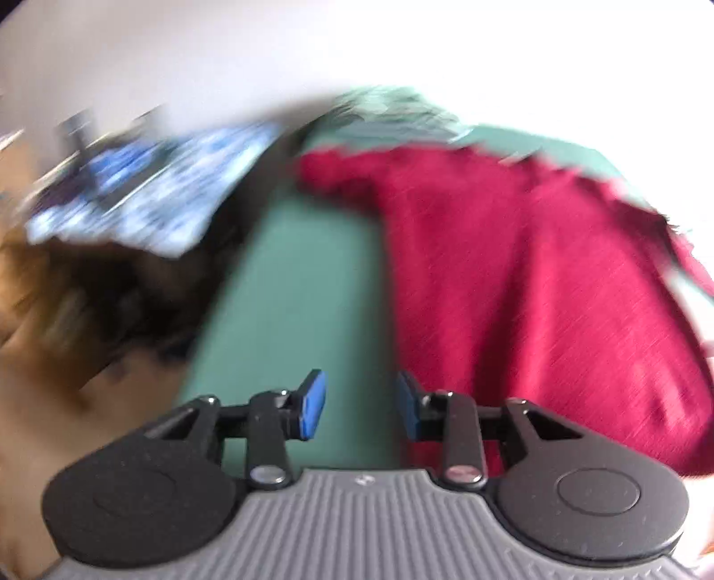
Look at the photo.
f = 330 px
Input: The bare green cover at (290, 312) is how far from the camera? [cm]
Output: roughly 27.8cm
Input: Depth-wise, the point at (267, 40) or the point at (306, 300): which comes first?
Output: the point at (306, 300)
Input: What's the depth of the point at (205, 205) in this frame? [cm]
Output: roughly 42.2cm
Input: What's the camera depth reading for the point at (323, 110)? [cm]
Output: roughly 71.7cm
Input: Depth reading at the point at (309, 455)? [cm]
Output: roughly 19.9cm
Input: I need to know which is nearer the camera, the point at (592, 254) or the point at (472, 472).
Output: the point at (472, 472)
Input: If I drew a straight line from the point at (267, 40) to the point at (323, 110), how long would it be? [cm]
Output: roughly 23.7cm
